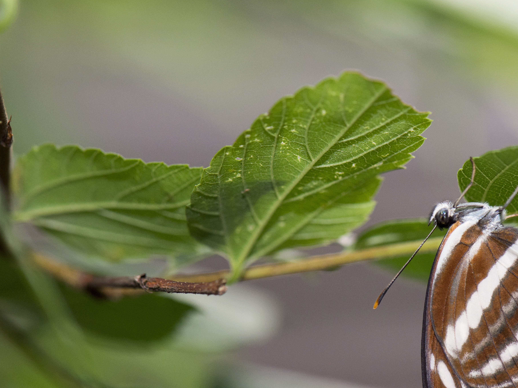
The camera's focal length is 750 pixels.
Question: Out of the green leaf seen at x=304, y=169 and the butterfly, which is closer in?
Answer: green leaf

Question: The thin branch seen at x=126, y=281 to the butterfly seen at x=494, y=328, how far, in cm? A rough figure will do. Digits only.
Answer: 5

